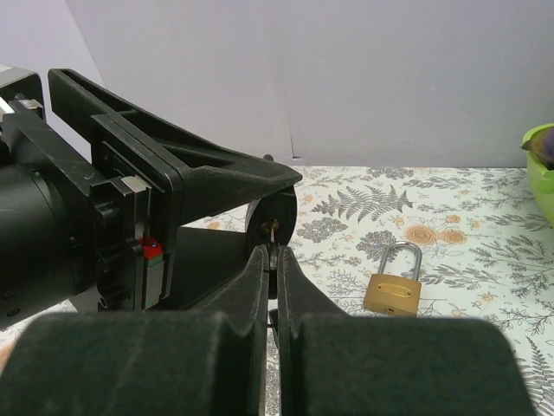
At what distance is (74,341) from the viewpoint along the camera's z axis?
3.3cm

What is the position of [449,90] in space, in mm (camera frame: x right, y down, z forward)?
(269, -189, 526)

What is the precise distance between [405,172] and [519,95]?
195 millimetres

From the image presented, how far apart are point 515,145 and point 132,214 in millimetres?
622

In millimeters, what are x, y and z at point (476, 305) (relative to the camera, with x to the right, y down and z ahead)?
(216, 101, 365)

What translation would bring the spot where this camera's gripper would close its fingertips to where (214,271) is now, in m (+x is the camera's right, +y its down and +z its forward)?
(-0.032, 0.012, 0.029)

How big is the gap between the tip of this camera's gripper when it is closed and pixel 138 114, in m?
0.086

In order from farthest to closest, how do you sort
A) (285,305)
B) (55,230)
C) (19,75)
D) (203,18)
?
(203,18), (19,75), (55,230), (285,305)

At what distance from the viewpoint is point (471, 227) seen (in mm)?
459

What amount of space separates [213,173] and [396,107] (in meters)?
0.530

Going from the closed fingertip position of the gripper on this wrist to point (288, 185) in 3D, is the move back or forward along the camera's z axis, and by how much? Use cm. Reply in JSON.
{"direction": "forward", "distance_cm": 1.9}

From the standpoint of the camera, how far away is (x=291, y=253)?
0.137m

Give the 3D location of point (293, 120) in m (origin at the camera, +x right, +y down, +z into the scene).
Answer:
(0.032, -0.174, 0.650)

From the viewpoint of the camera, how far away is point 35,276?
4.35 inches

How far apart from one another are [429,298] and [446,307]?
1.9 centimetres

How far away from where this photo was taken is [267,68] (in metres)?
0.603

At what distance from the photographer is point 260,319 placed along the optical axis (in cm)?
7.5

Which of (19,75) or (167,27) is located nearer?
(19,75)

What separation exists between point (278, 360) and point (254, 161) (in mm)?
259

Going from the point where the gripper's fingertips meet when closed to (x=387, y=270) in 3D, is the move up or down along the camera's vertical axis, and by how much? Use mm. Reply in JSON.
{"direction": "down", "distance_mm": 55}

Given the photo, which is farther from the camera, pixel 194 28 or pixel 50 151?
pixel 194 28

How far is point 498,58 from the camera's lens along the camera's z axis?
48.0cm

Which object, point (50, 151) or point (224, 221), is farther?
point (224, 221)

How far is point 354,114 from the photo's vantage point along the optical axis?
23.75 inches

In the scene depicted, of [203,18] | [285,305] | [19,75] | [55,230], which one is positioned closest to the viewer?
[285,305]

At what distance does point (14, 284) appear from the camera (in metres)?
0.106

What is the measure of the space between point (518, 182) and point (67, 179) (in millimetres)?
597
